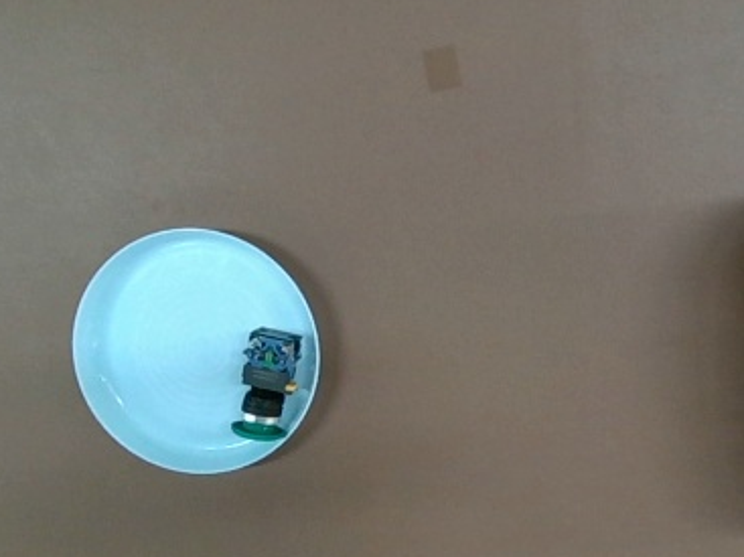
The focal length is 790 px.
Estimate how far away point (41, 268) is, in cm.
59.2
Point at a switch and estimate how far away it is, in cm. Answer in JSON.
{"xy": [270, 389], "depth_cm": 57.4}
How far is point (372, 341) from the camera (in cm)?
59.0
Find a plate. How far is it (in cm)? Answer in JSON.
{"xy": [153, 343], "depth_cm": 59.3}
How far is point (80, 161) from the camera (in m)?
0.581
